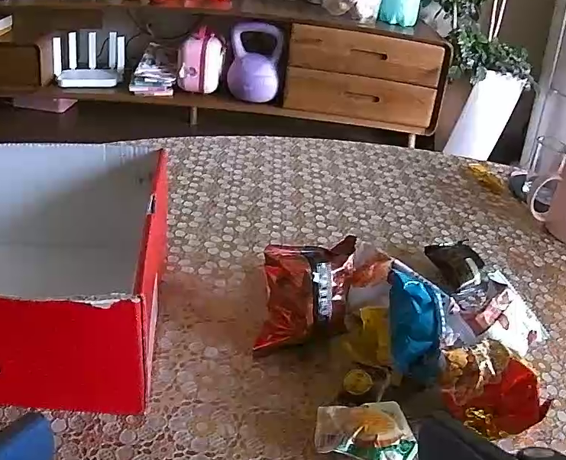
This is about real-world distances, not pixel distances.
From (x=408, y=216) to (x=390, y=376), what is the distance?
29.4cm

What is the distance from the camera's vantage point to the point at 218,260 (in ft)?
1.761

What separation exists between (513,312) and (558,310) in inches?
4.76

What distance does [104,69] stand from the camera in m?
1.927

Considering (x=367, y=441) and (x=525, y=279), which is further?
(x=525, y=279)

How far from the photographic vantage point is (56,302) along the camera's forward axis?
30.0cm

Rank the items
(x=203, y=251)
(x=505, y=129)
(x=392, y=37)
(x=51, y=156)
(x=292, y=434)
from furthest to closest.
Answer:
(x=505, y=129), (x=392, y=37), (x=203, y=251), (x=51, y=156), (x=292, y=434)

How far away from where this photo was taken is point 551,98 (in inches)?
71.04

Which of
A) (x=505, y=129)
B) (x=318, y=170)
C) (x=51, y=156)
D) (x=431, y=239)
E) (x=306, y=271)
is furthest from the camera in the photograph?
(x=505, y=129)

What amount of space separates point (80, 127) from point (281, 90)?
729 mm

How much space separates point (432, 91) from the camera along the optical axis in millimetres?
1801

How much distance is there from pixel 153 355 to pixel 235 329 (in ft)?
0.239

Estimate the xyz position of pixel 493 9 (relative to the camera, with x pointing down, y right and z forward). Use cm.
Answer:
(-74.0, 70.5, 172.1)

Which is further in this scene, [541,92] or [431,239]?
[541,92]

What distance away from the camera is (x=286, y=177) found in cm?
70.6

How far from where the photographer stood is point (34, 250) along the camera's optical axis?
50.7cm

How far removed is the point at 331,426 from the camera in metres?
0.352

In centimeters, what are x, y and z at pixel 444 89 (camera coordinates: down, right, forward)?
(-47.0, 54.0, 181.5)

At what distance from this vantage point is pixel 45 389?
343 millimetres

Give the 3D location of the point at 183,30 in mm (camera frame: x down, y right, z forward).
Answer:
(-731, -348, 1974)

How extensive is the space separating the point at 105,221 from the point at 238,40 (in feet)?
4.694

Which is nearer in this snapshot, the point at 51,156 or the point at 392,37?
the point at 51,156

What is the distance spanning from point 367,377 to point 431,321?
0.061m
